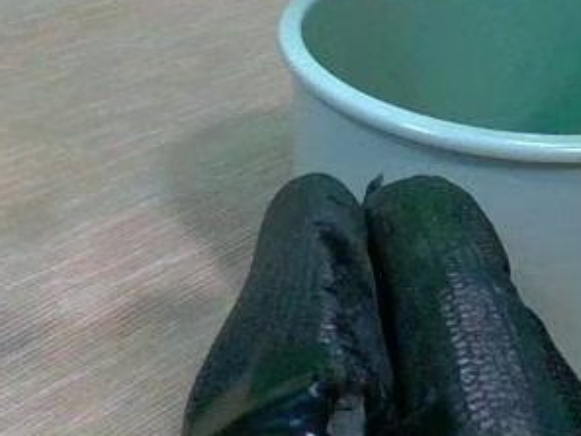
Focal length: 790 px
Report the depth value at the mug at (x=521, y=143). Round it.

Approximately 0.11 metres.

camera distance: point (x=206, y=51) less than point (x=81, y=341)? Reply YES or NO.

NO.

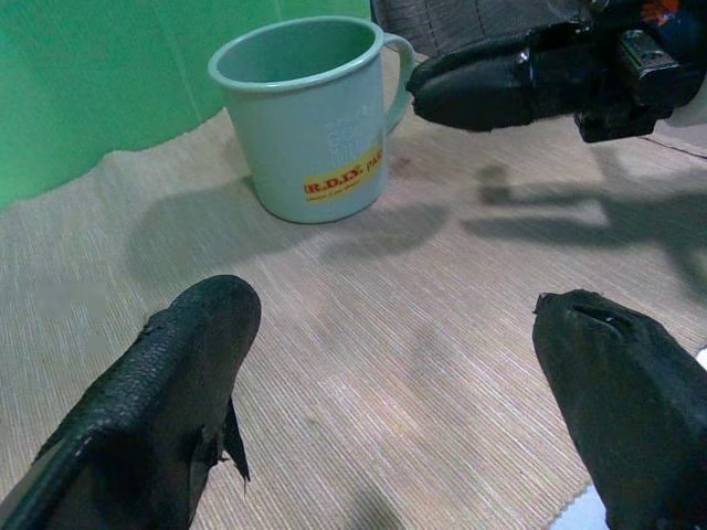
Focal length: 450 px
Report the depth value at point (x=597, y=188). Round it.

Approximately 0.23 metres.

camera distance: point (x=512, y=489) less than point (x=297, y=166)? Reply YES or NO.

YES.

